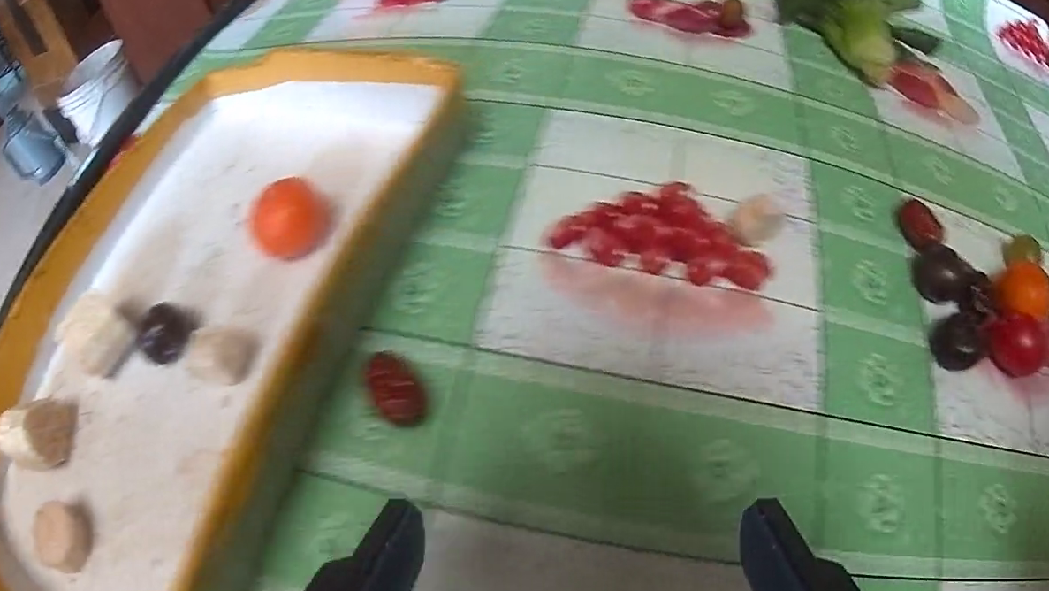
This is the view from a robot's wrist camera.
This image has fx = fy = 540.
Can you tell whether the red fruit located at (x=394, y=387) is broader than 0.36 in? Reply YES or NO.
YES
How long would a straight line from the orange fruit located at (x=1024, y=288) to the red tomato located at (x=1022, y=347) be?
1.3 in
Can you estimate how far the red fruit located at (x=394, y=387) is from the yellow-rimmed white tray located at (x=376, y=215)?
2.4 in
